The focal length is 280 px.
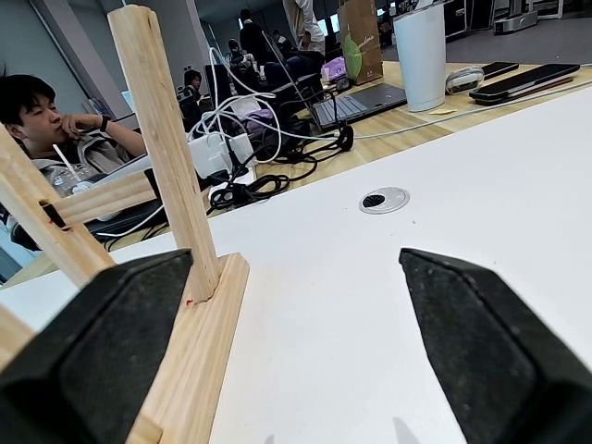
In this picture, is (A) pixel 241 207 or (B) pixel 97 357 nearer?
(B) pixel 97 357

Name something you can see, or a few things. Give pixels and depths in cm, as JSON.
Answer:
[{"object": "leg", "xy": [166, 157], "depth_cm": 19.7}]

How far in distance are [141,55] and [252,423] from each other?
9.29 inches

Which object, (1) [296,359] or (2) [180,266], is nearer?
(2) [180,266]

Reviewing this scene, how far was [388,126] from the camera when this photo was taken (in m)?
0.578

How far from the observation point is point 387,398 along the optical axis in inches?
6.28

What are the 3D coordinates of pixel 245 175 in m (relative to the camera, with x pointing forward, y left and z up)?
(0.532, 0.095, 0.122)

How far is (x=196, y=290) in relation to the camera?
0.241 m

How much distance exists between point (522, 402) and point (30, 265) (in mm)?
832

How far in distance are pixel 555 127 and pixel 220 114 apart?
520 millimetres

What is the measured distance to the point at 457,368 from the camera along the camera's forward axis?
69mm

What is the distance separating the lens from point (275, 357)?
0.205 m

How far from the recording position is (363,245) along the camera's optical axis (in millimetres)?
278

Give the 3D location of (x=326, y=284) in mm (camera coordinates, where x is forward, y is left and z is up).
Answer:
(250, -27, -40)

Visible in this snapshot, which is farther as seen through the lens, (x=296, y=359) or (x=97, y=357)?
(x=296, y=359)

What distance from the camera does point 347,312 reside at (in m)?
0.217

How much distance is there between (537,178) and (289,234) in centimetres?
26.0

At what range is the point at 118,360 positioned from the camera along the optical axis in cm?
6.3
